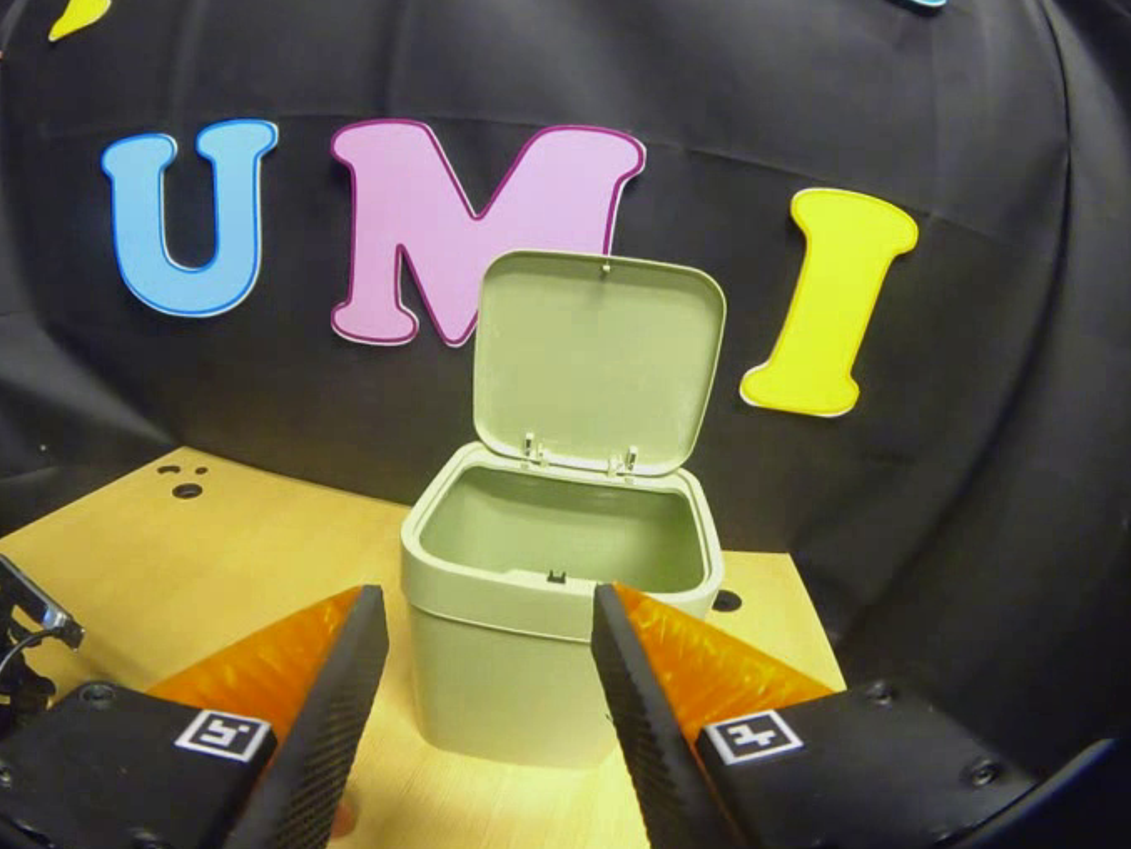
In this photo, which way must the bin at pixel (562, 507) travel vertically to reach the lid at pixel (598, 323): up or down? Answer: up
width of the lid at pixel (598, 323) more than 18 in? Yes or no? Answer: no
